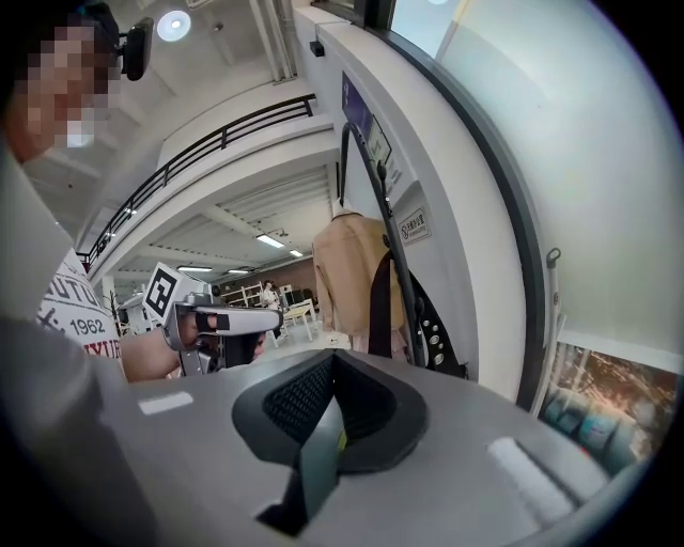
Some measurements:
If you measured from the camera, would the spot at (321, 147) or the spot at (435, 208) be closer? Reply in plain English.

It's the spot at (435, 208).

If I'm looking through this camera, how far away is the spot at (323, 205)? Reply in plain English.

Maybe 335 centimeters.

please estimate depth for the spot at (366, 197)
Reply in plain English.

109 centimeters or so.

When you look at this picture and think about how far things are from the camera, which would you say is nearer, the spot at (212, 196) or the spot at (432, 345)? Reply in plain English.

The spot at (432, 345), I think.

